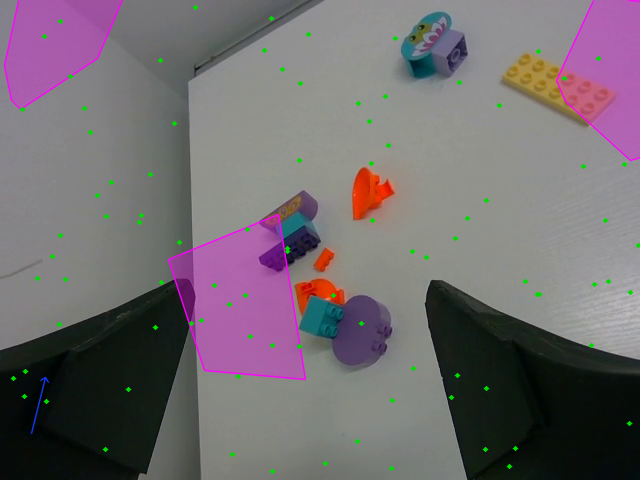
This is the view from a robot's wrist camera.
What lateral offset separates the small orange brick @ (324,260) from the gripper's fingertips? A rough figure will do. right by 8 mm
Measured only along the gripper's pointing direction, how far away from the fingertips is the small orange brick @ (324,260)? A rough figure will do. 171 mm
